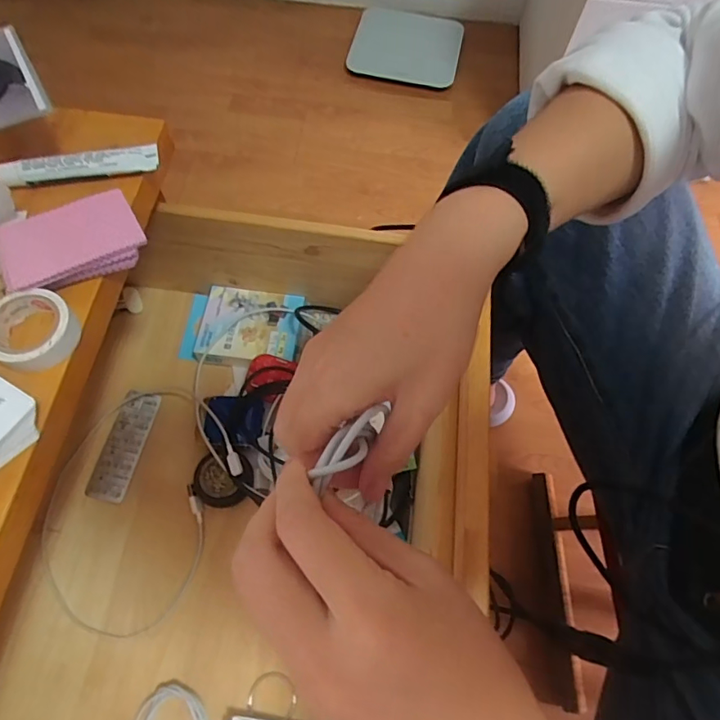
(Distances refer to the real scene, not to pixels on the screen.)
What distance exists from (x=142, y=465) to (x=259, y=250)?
0.798 ft

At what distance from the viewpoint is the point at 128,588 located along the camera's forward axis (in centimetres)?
44.1

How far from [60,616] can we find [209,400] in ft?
0.743

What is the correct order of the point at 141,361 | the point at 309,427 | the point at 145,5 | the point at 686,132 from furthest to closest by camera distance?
the point at 145,5 → the point at 141,361 → the point at 686,132 → the point at 309,427

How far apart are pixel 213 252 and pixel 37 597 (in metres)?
0.358

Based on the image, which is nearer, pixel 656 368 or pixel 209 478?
pixel 656 368

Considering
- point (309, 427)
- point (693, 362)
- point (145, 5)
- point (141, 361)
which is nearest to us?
point (309, 427)

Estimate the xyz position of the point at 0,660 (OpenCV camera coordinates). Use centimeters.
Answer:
(-30.6, 25.6, 41.3)

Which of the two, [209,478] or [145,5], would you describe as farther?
[145,5]

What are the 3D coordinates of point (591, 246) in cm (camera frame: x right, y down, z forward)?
(18.8, -9.2, 39.3)

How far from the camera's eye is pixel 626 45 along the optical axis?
0.905 ft

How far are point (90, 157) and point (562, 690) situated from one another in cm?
81.6

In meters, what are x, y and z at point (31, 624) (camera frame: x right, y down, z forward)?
(-0.289, 0.233, 0.426)

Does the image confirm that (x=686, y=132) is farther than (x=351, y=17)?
No

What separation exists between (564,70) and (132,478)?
0.488 m

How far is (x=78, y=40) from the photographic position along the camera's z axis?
1.262 m

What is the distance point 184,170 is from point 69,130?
2.409 ft

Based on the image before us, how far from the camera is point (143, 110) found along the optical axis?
48.46 inches

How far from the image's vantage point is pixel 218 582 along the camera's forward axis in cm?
44.3

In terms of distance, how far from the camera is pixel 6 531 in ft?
0.908

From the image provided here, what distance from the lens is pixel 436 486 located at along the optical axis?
359 millimetres

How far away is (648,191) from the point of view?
1.007ft

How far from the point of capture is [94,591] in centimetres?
43.9
